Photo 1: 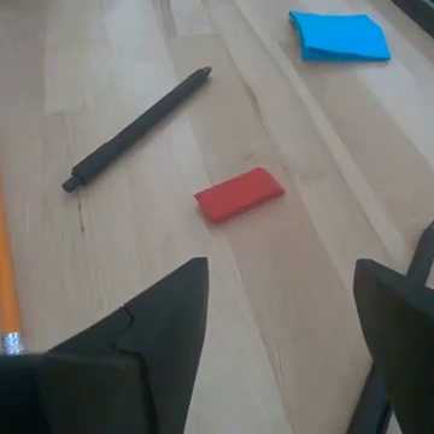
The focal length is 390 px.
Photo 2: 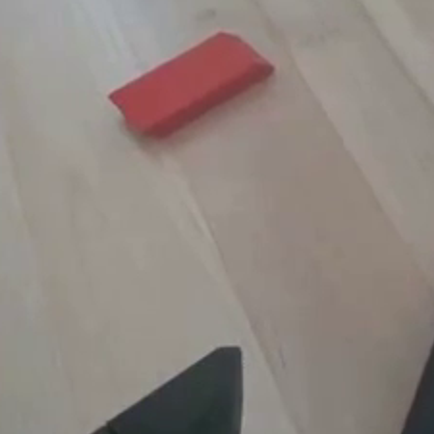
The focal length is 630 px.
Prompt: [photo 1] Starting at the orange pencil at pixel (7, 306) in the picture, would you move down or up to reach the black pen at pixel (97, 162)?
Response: up

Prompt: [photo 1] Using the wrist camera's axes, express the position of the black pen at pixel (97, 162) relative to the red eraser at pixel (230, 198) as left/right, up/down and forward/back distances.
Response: 8 cm to the left, 2 cm up, 1 cm forward

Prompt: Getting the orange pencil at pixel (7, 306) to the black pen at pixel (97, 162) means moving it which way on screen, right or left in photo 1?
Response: right

